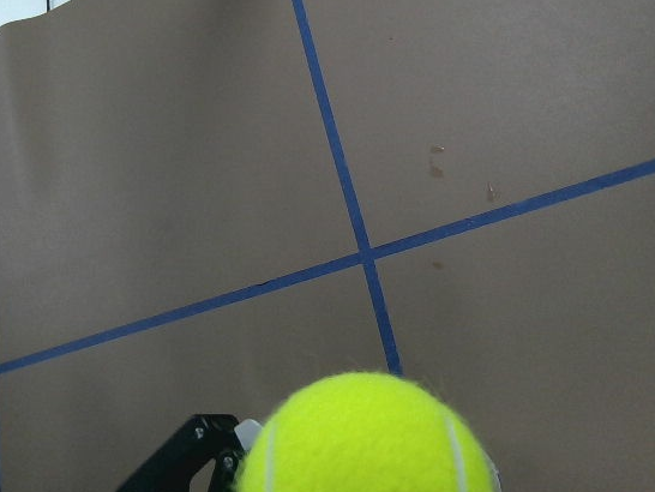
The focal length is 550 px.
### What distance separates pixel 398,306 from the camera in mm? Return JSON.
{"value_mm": 439}

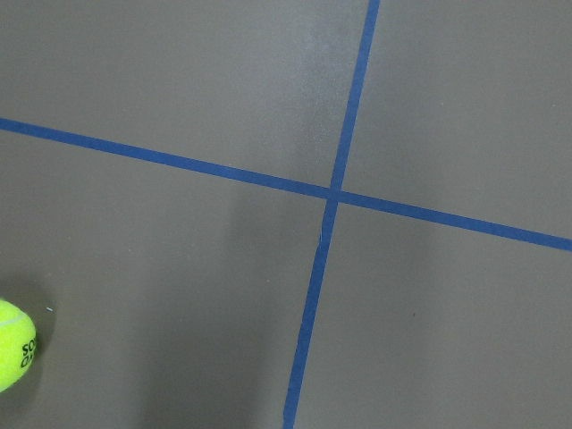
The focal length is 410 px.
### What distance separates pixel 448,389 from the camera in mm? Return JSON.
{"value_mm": 328}

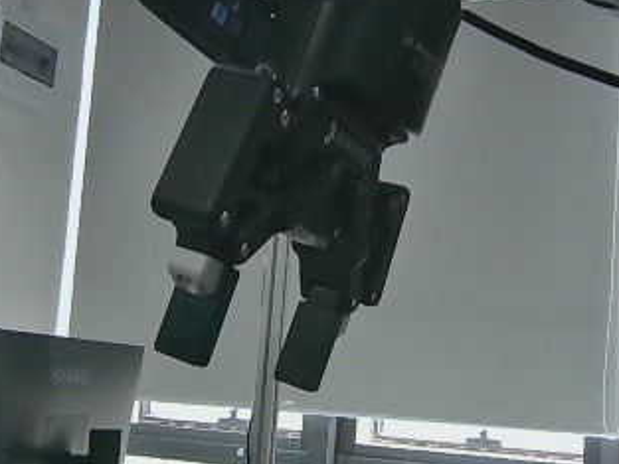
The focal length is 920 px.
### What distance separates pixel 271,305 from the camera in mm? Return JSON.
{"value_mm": 1405}

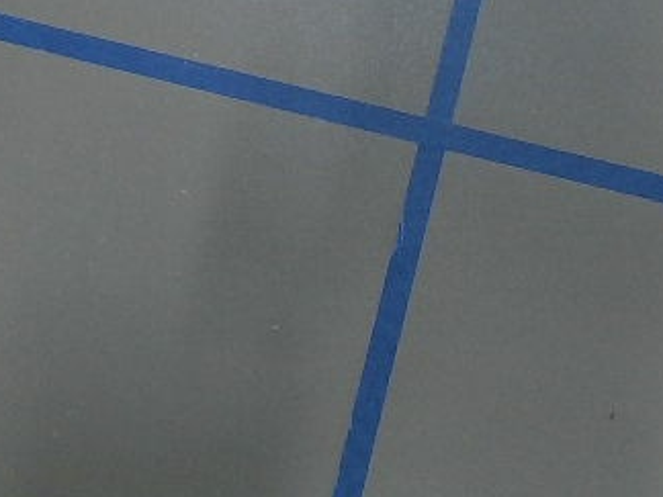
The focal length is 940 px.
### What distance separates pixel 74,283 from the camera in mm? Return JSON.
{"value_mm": 338}

